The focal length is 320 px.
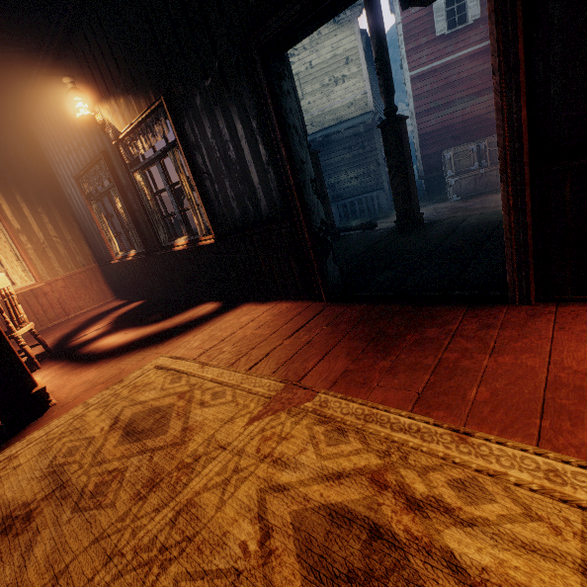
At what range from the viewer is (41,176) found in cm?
643

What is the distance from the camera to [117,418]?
2209 mm

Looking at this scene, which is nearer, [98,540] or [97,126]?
[98,540]

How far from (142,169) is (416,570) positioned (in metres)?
5.02

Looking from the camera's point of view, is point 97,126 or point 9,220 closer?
point 97,126

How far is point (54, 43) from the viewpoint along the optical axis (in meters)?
4.34

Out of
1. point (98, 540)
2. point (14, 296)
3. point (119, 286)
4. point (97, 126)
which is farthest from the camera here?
point (119, 286)

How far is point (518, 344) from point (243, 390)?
65.1 inches

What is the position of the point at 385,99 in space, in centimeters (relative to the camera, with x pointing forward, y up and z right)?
(462, 279, 133)

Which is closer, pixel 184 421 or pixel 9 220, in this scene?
pixel 184 421

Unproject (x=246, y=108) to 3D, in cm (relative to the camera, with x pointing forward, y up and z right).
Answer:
(295, 170, -43)

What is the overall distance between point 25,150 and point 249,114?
19.5 ft

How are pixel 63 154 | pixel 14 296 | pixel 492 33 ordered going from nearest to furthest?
pixel 492 33
pixel 14 296
pixel 63 154

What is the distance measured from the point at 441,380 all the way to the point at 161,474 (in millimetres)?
1505

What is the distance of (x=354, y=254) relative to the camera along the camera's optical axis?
4669mm

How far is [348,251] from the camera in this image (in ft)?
16.2

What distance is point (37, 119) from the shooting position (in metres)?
5.96

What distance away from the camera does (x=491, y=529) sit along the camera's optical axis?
3.09 ft

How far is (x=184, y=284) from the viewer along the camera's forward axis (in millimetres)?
5020

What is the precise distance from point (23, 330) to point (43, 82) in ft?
13.1

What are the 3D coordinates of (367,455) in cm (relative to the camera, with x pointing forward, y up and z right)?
(132, -69, 31)

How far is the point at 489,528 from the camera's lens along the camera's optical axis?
94cm

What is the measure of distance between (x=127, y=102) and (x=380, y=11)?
11.6ft
